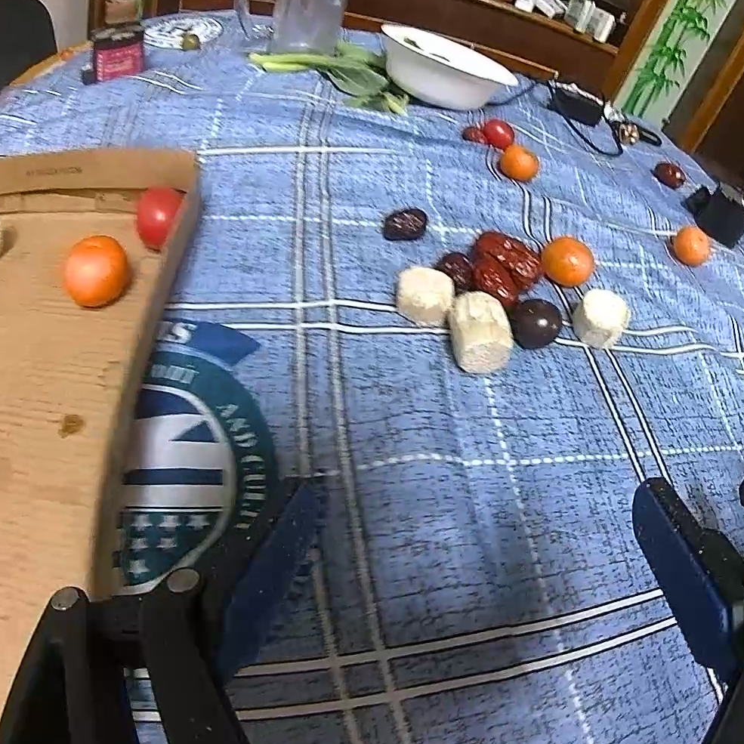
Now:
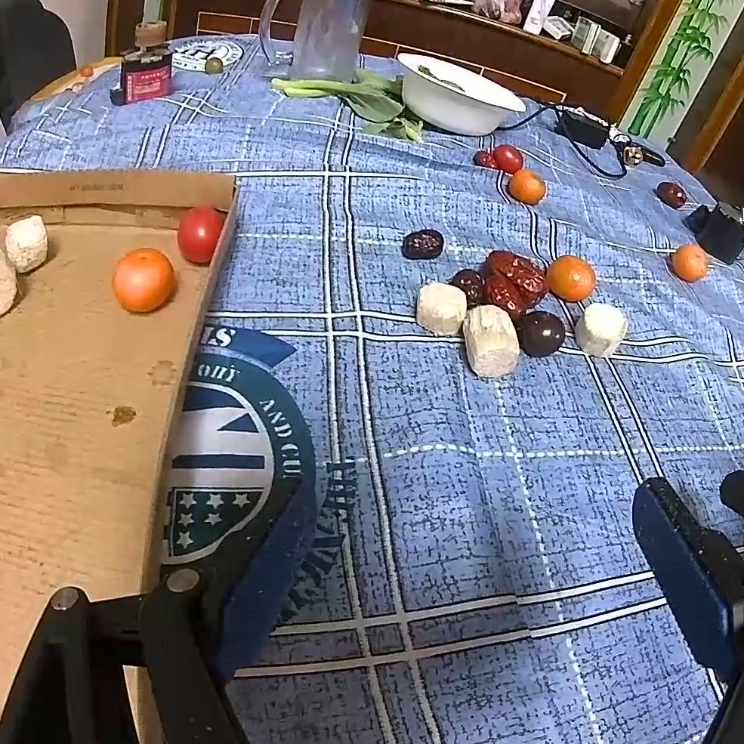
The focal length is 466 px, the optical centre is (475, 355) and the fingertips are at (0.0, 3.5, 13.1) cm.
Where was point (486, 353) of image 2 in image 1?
[474, 347]
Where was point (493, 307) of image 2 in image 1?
[482, 295]
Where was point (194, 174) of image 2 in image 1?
[155, 153]
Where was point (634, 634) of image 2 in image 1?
[640, 660]
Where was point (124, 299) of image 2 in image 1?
[75, 293]
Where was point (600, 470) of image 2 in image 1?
[602, 477]
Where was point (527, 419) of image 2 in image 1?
[521, 421]
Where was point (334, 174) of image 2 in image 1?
[311, 149]
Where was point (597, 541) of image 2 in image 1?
[600, 558]
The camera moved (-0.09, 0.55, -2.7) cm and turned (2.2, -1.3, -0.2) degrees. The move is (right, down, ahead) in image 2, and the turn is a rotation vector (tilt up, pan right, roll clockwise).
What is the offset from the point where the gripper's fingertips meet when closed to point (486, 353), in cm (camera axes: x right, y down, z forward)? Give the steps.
Match in image 1: (474, 347)
Lens distortion: small
Without the rotation = (474, 347) rotated by (-2.2, 1.3, 0.2) degrees = (485, 365)
Shift in y = 365 - 353 = 12 px
Pixels from centre = 365 - 355 = 10 px
Depth = (focal length * move down - pixels from centre * move ahead) / shift = (466 * 0.55 - 10 * (-2.7)) / 12 = (256.3 - (-27)) / 12 = 283.3 / 12 = 23.6 cm
Right of the camera = (x - centre x) * depth / focal length = (486 - 475) * 23.6 / 466 = 0.6 cm
Down from the camera = (y - centre y) * depth / focal length = (353 - 355) * 23.6 / 466 = -0.1 cm
From the fingertips = (right, down, depth) - fingertips = (0.6, -0.1, 23.6) - (0.0, 3.5, 13.1) = (0.6, -3.6, 10.5) cm
Between the fingers? no
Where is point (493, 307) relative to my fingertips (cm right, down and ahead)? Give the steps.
Match in image 1: (482, 295)
Lens distortion: small
Without the rotation = (482, 295) rotated by (-2.2, 1.3, 0.2) degrees = (493, 313)
Shift in y = 313 - 307 = 6 px, too small to triangulate
Depth ≈ 24.5 cm
Right of the camera = (x - centre x) * depth / focal length = (493 - 475) * 24.5 / 466 = 0.9 cm
Down from the camera = (y - centre y) * depth / focal length = (307 - 355) * 24.5 / 466 = -2.5 cm
From the fingertips = (right, down, depth) - fingertips = (0.9, -2.5, 24.5) - (0.0, 3.5, 13.1) = (0.9, -6.0, 11.4) cm
Between the fingers? no
